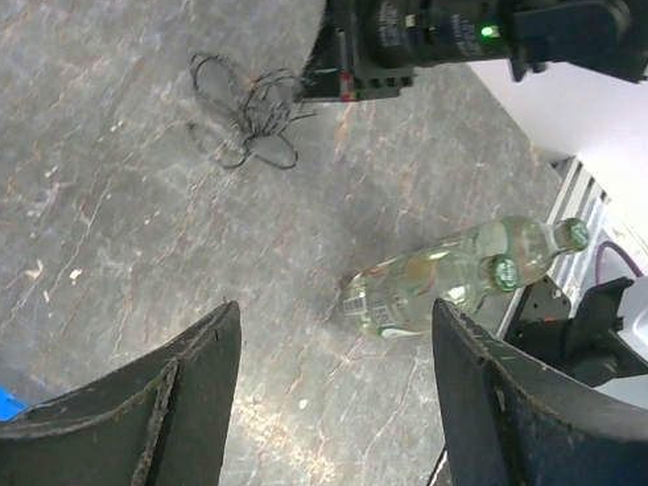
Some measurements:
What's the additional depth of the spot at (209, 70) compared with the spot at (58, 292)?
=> ~0.099 m
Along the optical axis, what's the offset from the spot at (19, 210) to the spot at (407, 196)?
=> ~0.183 m
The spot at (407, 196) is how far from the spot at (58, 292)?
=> ~0.337 m
